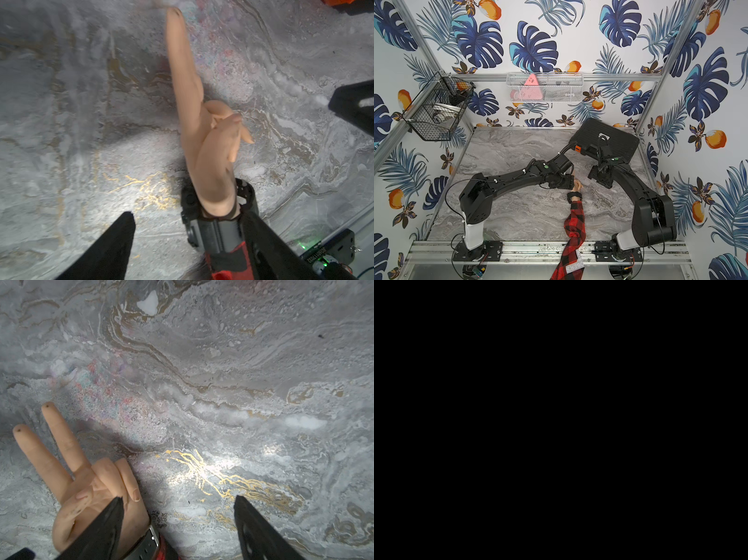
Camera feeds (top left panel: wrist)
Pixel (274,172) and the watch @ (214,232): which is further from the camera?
Pixel (274,172).
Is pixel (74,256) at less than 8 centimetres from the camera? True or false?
false
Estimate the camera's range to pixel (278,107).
The depth is 20.8 centimetres.
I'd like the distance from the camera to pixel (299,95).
Depth: 21.6 centimetres.
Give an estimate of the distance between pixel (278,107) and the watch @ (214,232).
roughly 17.0 centimetres
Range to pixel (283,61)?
19.8 centimetres from the camera.
